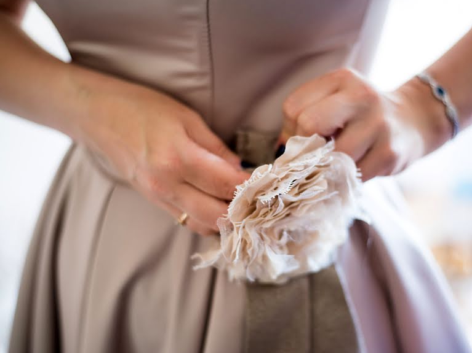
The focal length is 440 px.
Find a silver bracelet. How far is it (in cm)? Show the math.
Position in the image: (444, 100)
Endpoints: (424, 72), (458, 131)
Span in the image = √((458 − 424)² + (131 − 72)²) = 68 px
True span ≈ 5.5 cm
Distance from the camera = focal length × true span / span in the image = 440 × 5.5 / 68 = 35.6 cm
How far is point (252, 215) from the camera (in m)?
0.276
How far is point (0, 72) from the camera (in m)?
0.360
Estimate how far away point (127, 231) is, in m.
0.377
